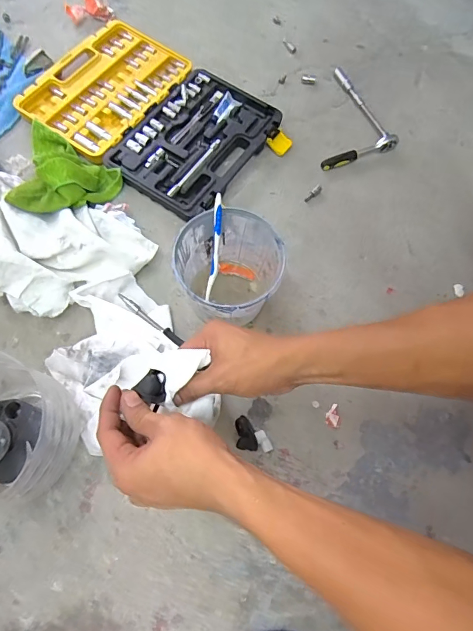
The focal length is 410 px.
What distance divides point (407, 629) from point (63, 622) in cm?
41.4

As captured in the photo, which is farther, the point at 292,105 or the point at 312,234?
the point at 292,105

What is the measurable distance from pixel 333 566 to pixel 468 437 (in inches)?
15.88

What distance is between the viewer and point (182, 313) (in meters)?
0.605

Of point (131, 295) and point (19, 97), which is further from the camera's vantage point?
point (19, 97)

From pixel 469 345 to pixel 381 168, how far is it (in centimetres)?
50.3

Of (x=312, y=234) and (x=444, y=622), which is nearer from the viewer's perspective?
(x=444, y=622)

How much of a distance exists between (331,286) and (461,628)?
1.535ft

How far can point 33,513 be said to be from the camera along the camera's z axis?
500 mm

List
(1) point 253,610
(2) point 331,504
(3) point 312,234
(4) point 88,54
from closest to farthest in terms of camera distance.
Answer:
(2) point 331,504 → (1) point 253,610 → (3) point 312,234 → (4) point 88,54

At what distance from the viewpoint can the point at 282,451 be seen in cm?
54.5

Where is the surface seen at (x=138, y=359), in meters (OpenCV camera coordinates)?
(-0.126, 0.057, 0.523)

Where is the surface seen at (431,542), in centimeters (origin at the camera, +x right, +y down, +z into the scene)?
(12.8, 14.9, 26.7)

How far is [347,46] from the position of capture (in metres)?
0.839

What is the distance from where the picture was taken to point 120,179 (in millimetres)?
660

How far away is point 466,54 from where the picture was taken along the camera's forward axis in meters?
0.861

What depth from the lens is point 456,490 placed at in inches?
21.25

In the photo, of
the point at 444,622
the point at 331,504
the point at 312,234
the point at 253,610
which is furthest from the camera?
the point at 312,234

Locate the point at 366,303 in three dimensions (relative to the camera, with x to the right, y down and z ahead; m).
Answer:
(0.201, -0.018, 0.633)

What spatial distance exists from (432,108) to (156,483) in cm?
83.9

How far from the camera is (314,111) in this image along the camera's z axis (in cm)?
77.6

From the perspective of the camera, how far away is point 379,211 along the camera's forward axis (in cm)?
70.0

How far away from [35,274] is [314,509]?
45.8 centimetres
